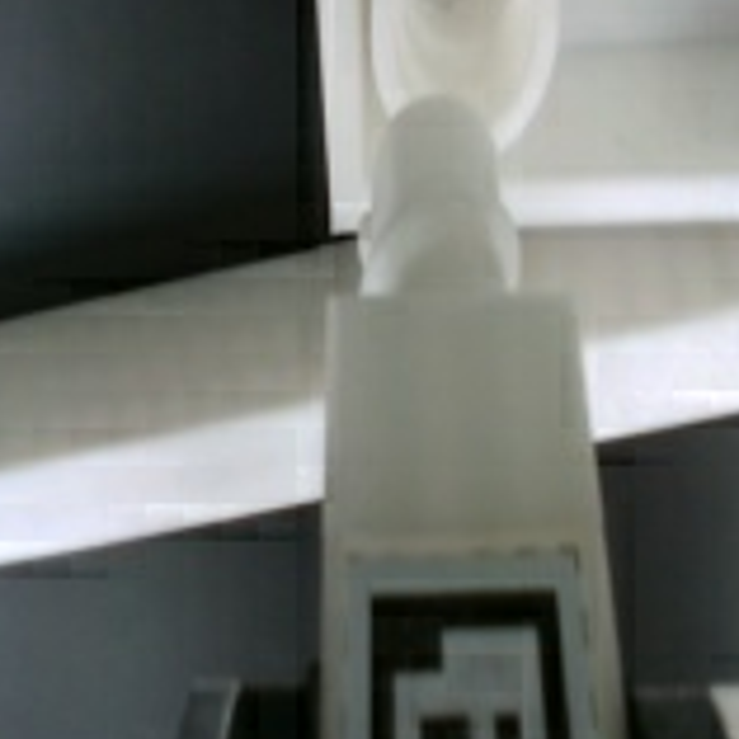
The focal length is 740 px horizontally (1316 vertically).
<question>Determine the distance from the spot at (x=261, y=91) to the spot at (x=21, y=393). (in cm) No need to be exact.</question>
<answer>7 cm</answer>
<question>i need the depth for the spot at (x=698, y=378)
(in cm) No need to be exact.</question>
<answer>16 cm</answer>
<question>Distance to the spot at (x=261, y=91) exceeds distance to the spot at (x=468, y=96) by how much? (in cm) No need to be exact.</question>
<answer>3 cm</answer>
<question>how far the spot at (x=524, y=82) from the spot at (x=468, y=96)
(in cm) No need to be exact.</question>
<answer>1 cm</answer>
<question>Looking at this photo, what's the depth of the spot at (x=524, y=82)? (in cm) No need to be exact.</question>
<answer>13 cm</answer>
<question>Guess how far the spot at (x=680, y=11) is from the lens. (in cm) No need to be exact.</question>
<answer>15 cm</answer>
